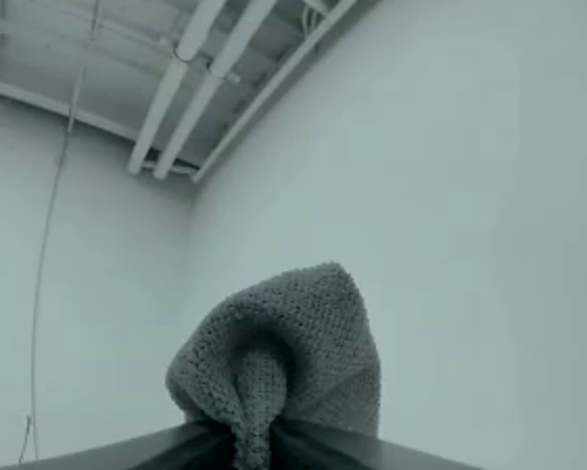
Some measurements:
depth to the grey cloth located at [287, 337] (metres) = 0.100
viewer distance to the spot at pixel [270, 28] (metres) = 1.801
the spot at pixel [464, 57] camera range (metres) = 0.801
true distance the spot at pixel [544, 249] to the grey cloth located at [287, 337] (metres) = 0.640
viewer distance to the spot at pixel [272, 362] (metres) = 0.100
